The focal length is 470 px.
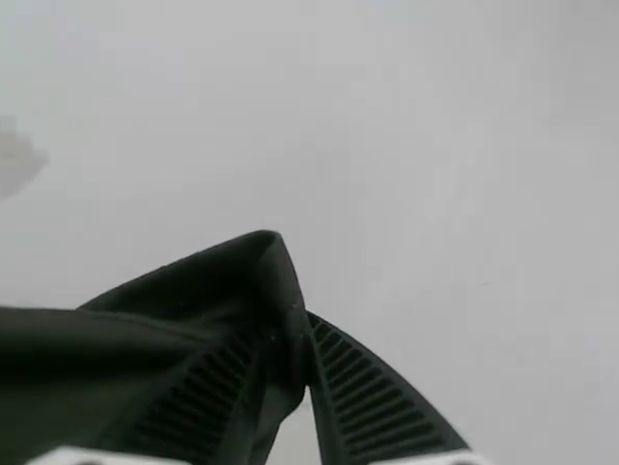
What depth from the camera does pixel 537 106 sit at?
56.5 cm

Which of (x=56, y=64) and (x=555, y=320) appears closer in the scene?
(x=56, y=64)

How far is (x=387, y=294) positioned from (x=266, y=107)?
0.258 meters

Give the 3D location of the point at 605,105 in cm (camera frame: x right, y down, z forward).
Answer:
(36.5, -15.7, 56.9)

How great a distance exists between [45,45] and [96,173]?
131 millimetres

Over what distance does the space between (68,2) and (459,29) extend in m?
0.418

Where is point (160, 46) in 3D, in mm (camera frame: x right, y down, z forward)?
(-153, -190, 490)

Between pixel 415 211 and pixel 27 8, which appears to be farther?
pixel 415 211

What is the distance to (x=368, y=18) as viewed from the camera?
522 mm

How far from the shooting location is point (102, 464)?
7.2cm

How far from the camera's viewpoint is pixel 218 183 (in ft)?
1.738

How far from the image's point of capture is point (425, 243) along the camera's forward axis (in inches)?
22.13

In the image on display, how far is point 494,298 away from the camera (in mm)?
561

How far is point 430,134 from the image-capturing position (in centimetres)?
55.5

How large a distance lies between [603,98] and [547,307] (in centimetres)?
26.6

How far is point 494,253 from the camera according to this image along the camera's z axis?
1.847ft

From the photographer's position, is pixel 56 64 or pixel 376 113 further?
pixel 376 113

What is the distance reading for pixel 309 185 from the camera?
0.544 meters

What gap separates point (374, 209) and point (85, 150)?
1.044 feet

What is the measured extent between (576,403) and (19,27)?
72.0 centimetres

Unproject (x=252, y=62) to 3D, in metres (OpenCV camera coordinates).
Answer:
(-0.061, -0.183, 0.509)
